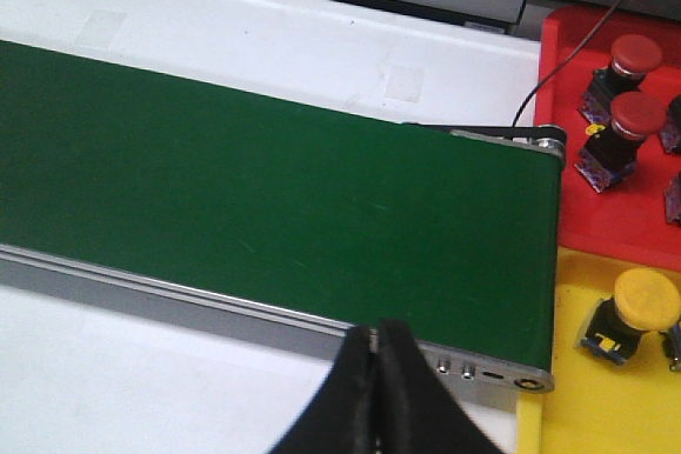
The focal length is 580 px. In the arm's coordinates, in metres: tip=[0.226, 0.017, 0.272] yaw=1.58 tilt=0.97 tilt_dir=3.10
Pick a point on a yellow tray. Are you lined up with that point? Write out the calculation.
Yellow tray: pixel (659, 424)
Going straight down, the gripper lands: below the picture
Offset right in the picture ≈ 0.188 m
Offset up in the picture ≈ 0.057 m
Picture right, in the arm's axes = (cos(yaw), sin(yaw)) = (cos(1.58), sin(1.58)) = (-0.009, 1.000)
Picture up, in the arm's axes = (-sin(yaw), cos(yaw)) = (-1.000, -0.009)
Move = offset right × picture right + offset up × picture up = 0.188 × (-0.009, 1.000) + 0.057 × (-1.000, -0.009) = (-0.059, 0.187) m
Target = tip + move = (0.226, 0.017) + (-0.059, 0.187) = (0.167, 0.204) m
Distance to move = √((-0.059)² + 0.187²) = 0.196 m
Lined up (within 0.02 m)? 0.196 ≥ 0.02, so no
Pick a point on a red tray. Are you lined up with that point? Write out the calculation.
Red tray: pixel (641, 195)
Going straight down, the gripper lands: below the picture
Offset right in the picture ≈ 0.221 m
Offset up in the picture ≈ 0.229 m
Picture right, in the arm's axes = (cos(yaw), sin(yaw)) = (cos(1.58), sin(1.58)) = (-0.009, 1.000)
Picture up, in the arm's axes = (-sin(yaw), cos(yaw)) = (-1.000, -0.009)
Move = offset right × picture right + offset up × picture up = 0.221 × (-0.009, 1.000) + 0.229 × (-1.000, -0.009) = (-0.231, 0.219) m
Target = tip + move = (0.226, 0.017) + (-0.231, 0.219) = (-0.005, 0.236) m
Distance to move = √((-0.231)² + 0.219²) = 0.318 m
Lined up (within 0.02 m)? 0.318 ≥ 0.02, so no
